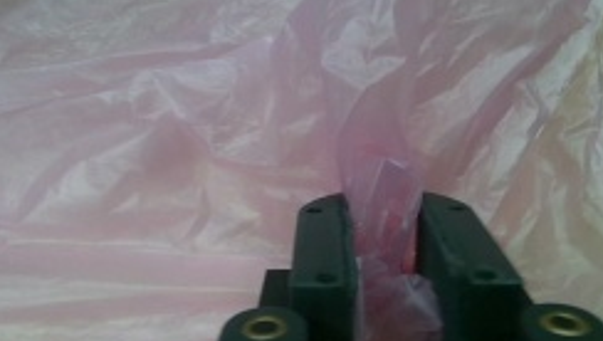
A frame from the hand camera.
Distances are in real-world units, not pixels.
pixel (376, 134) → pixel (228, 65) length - 0.051 m.
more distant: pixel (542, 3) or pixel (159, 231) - Pixel (542, 3).
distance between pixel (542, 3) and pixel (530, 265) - 0.090 m.
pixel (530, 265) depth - 0.102 m.
